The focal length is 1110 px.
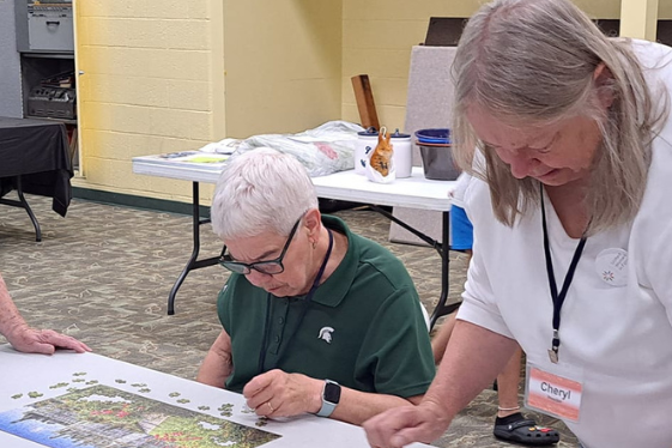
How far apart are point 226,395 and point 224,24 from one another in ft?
19.6

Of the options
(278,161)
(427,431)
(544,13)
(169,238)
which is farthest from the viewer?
(169,238)

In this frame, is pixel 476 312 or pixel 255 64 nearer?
pixel 476 312

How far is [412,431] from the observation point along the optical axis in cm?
172

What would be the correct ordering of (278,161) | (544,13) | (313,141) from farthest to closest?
(313,141) → (278,161) → (544,13)

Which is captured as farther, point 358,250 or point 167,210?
point 167,210

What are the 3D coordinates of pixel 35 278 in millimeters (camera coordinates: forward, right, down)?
(6121, -1678, 303)

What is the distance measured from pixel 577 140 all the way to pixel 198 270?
5.13m

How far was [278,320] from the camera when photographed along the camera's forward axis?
2.22 metres

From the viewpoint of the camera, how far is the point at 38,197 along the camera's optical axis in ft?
28.9

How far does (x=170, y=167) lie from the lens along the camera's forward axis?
5.22m

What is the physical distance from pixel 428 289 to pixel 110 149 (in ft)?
11.6

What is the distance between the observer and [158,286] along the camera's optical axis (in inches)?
235

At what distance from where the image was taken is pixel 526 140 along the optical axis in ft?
4.55

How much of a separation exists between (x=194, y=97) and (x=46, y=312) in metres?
2.89

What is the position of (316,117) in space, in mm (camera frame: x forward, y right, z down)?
(8757, -152, -829)

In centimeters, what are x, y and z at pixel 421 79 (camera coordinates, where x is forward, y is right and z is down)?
(720, 54, -92)

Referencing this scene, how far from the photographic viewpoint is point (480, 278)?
5.65 ft

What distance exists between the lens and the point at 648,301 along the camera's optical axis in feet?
4.64

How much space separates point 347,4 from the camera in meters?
8.78

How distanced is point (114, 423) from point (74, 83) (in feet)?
23.0

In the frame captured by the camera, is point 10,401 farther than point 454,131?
Yes

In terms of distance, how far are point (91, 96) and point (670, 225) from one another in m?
7.53
